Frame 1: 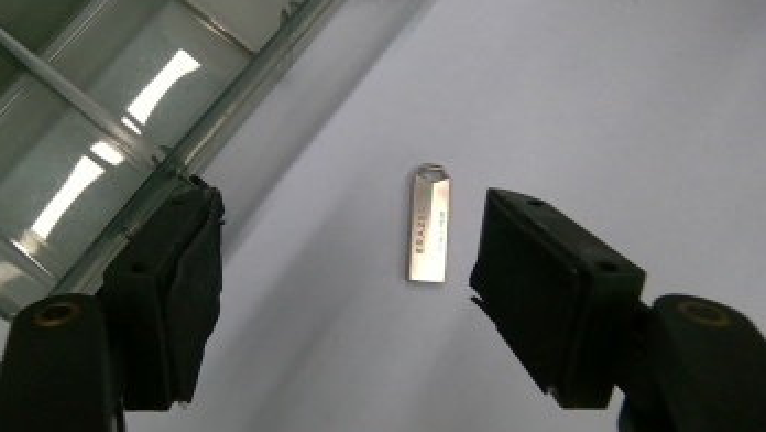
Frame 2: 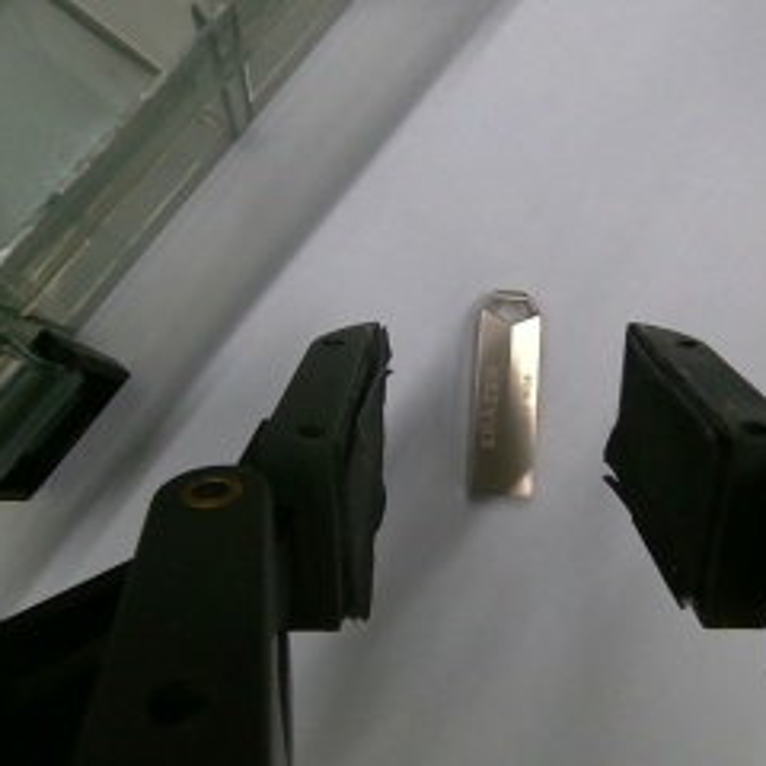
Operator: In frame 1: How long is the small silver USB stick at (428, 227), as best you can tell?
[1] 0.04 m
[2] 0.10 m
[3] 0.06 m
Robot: 1
